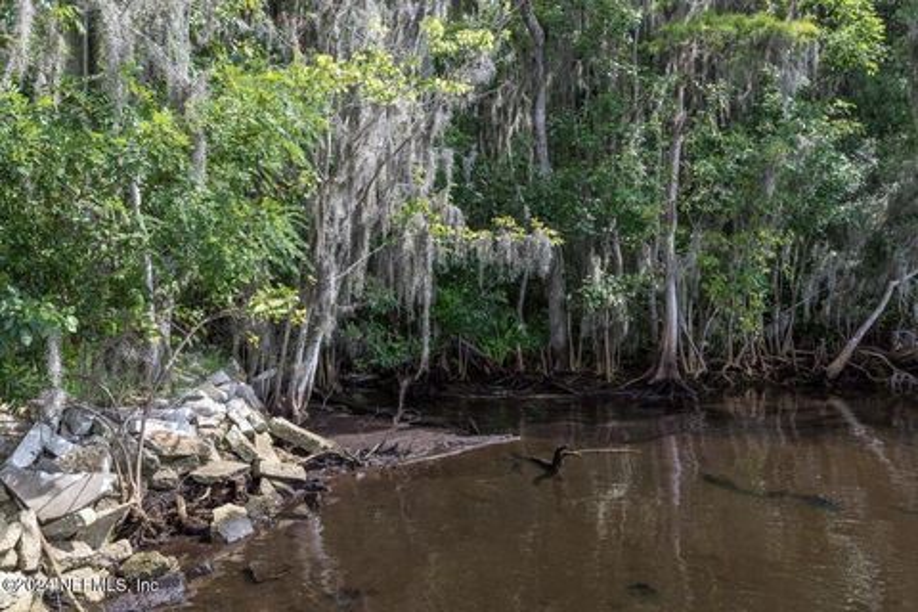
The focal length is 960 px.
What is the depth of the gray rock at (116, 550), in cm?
773.0
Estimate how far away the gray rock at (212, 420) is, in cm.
1039.8
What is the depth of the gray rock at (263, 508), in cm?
943.8
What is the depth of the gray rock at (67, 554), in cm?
750.8
